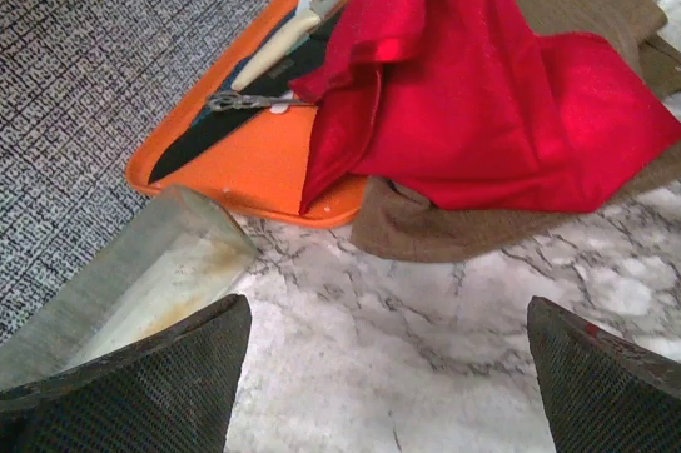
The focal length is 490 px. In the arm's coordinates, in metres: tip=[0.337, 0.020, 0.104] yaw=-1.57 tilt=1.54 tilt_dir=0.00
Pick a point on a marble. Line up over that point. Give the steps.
Marble: at (389, 426)
Going straight down, the gripper lands at: (425, 414)
Error right in the picture ≈ -0.017 m
Error up in the picture ≈ -0.004 m
Picture right, in the arm's axes = (cos(yaw), sin(yaw)) = (cos(-1.57), sin(-1.57)) = (0.001, -1.000)
Picture up, in the arm's axes = (-sin(yaw), cos(yaw)) = (1.000, 0.001)
Move = error right * picture right + error up * picture up = -0.017 * (0.001, -1.000) + (-0.004) * (1.000, 0.001) = (-0.004, 0.017) m
Goal = tip + move = (0.337, 0.020) + (-0.004, 0.017) = (0.333, 0.037) m
Distance to move = sqrt((-0.004)^2 + 0.017^2) = 0.017 m
Lined up to begin with (within 0.02 m)? 0.017 < 0.02, so yes
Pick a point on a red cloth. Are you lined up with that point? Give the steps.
Red cloth: at (462, 106)
Going straight down, the gripper lands at: (425, 414)
Error right in the picture ≈ 0.037 m
Error up in the picture ≈ 0.114 m
Picture right, in the arm's axes = (cos(yaw), sin(yaw)) = (cos(-1.57), sin(-1.57)) = (0.001, -1.000)
Picture up, in the arm's axes = (-sin(yaw), cos(yaw)) = (1.000, 0.001)
Move = error right * picture right + error up * picture up = 0.037 * (0.001, -1.000) + 0.114 * (1.000, 0.001) = (0.114, -0.037) m
Goal = tip + move = (0.337, 0.020) + (0.114, -0.037) = (0.451, -0.017) m
Distance to move = sqrt(0.114^2 + (-0.037)^2) = 0.120 m
Lined up (within 0.02 m)? 0.120 >= 0.02, so no
